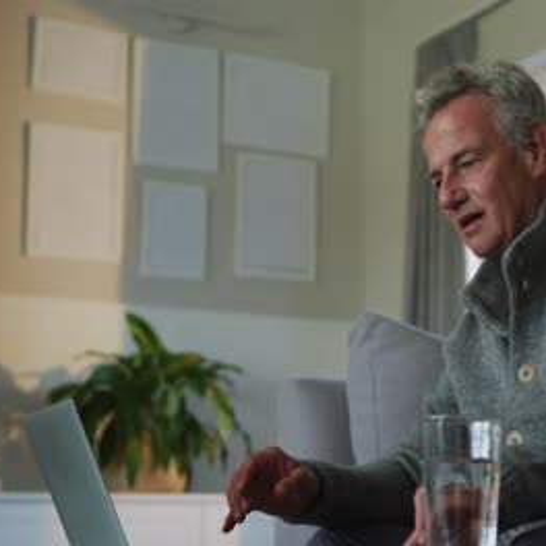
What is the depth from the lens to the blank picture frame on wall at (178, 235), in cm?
487.9
